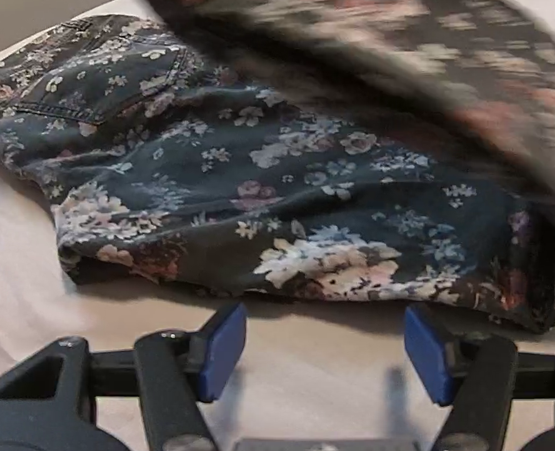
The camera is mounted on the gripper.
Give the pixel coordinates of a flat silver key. Flat silver key not found.
